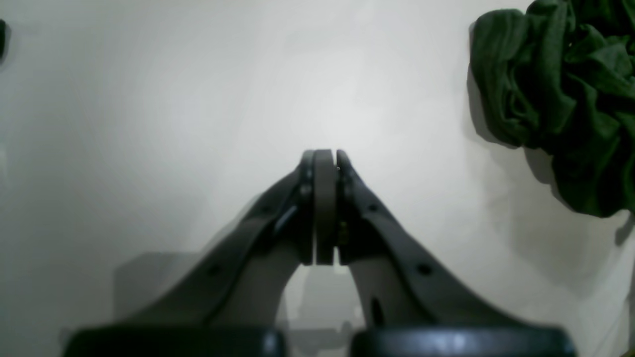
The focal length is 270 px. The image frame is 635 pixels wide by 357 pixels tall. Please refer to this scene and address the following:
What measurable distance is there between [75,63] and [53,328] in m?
0.17

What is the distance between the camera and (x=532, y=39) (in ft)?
0.61

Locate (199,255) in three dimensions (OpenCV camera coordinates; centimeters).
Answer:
(-7.9, 4.8, 17.3)

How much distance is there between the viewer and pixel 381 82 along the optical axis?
0.625 feet

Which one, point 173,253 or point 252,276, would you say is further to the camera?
point 173,253

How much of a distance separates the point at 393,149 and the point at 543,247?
136 millimetres

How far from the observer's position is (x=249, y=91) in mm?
181

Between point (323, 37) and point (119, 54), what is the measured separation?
134 millimetres

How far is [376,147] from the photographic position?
0.19 metres

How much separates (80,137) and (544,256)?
33.0 cm

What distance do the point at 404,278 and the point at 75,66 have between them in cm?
22.7

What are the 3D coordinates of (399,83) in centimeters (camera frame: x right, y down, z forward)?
(5.4, -7.0, 19.2)

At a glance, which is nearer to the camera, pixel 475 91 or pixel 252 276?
pixel 252 276

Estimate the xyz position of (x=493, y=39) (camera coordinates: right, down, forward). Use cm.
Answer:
(11.9, -9.9, 18.6)

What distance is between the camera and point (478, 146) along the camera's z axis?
0.646ft

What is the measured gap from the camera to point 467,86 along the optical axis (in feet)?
0.65

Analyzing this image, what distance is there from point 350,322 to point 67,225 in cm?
19.1

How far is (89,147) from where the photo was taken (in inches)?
6.62

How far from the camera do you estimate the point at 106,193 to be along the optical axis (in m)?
0.17

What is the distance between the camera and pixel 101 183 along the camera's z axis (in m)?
0.17

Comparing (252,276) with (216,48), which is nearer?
(252,276)
